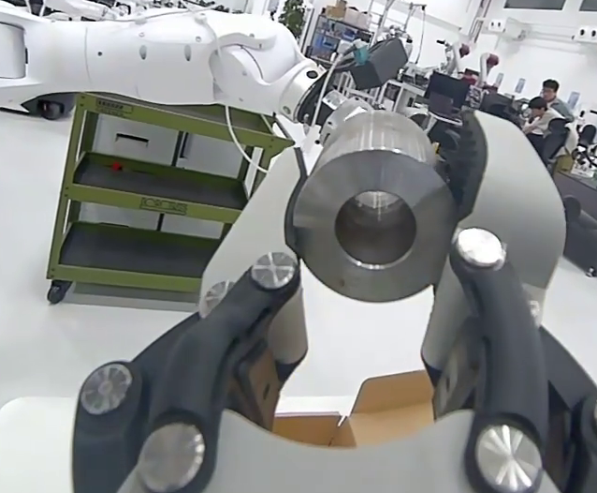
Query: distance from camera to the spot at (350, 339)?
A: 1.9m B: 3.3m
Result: A
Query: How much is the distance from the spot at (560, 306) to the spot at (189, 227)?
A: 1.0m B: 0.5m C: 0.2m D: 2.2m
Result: D
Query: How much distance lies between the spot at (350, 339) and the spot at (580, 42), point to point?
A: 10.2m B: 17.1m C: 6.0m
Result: C
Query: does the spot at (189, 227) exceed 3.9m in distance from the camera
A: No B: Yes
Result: A
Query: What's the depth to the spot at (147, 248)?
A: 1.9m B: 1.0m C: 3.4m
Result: A
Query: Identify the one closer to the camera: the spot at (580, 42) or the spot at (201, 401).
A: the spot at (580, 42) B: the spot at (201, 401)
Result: B
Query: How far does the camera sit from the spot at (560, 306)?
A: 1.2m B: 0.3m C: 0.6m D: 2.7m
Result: D
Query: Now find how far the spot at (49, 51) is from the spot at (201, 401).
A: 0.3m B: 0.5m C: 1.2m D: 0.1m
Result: B
